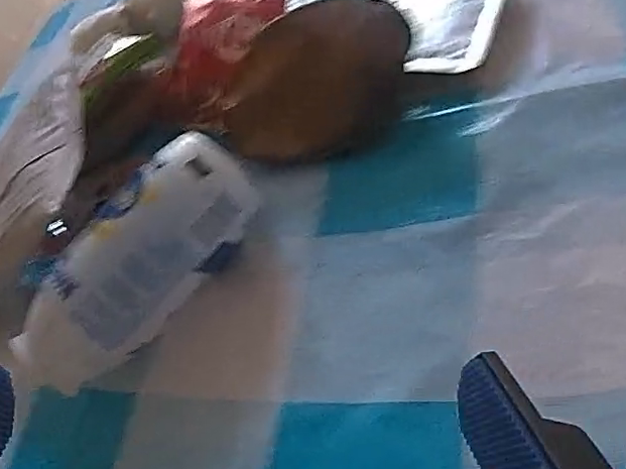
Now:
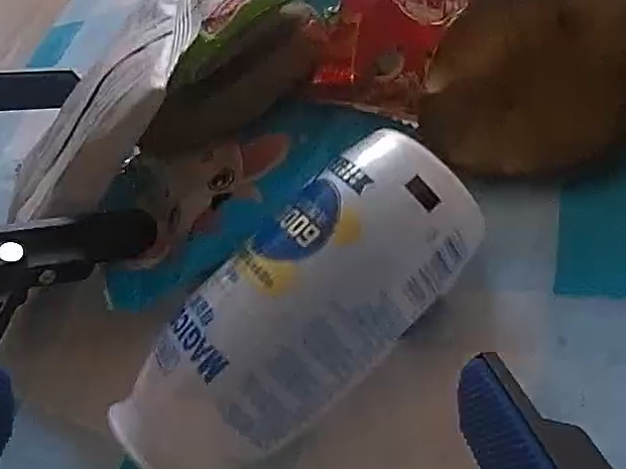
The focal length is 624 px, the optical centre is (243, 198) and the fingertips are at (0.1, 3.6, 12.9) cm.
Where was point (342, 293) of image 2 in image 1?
[148, 235]
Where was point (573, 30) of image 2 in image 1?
[319, 50]
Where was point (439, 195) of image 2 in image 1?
[212, 168]
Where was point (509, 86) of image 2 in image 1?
[280, 95]
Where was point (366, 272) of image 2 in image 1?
[163, 221]
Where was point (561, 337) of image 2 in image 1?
[320, 264]
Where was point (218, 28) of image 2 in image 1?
[91, 88]
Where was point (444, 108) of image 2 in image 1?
[237, 117]
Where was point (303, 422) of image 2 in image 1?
[137, 330]
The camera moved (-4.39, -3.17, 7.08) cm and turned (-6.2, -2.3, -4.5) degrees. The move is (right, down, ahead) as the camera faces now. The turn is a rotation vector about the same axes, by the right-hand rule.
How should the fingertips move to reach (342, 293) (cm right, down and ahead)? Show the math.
Match in image 1: (148, 235)
Lens distortion: small
Without the rotation = (148, 235) rotated by (6.2, 2.3, 4.5) degrees = (174, 161)
Parallax in x = 174 - 342 = -168 px
Pixels from centre = 174 - 243 = -69 px
Depth = (focal length × move right - pixels from centre × move ahead) / parallax = (624 × (-4.39) - (-69) × 7.08) / (-168) = (-2739.36 - (-488.52)) / (-168) = -2250.84 / (-168) = 13.4 cm
Right of the camera = (x - centre x) × depth / focal length = (342 - 243) × 13.4 / 624 = 2.1 cm
Down from the camera = (y - centre y) × depth / focal length = (293 - 198) × 13.4 / 624 = 2.0 cm
From the fingertips = (right, down, depth) - fingertips = (2.1, 2.0, 13.4) - (0.1, 3.6, 12.9) = (2.0, -1.6, 0.5) cm
Would the fingertips close on that exact spot? maybe
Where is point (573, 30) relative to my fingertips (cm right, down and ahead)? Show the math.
Match in image 1: (319, 50)
Lens distortion: too large to triangulate
Depth by eye ≈ 14.3 cm
Right of the camera ≈ 8.7 cm
Down from the camera ≈ -4.4 cm
From the fingertips = (right, down, depth) - fingertips = (8.7, -4.4, 14.3) - (0.1, 3.6, 12.9) = (8.6, -8.0, 1.4) cm
Would the fingertips close on that exact spot? no
